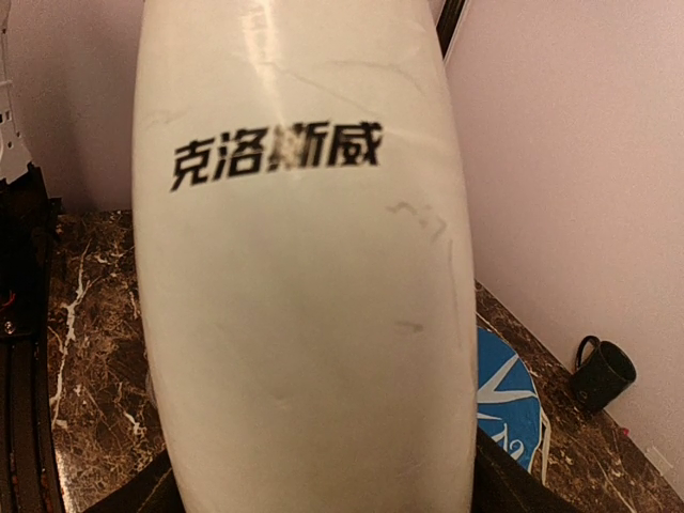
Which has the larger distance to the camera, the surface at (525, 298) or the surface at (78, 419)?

surface at (525, 298)

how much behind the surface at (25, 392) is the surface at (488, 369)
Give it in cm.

20.7

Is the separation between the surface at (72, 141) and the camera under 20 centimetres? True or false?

false

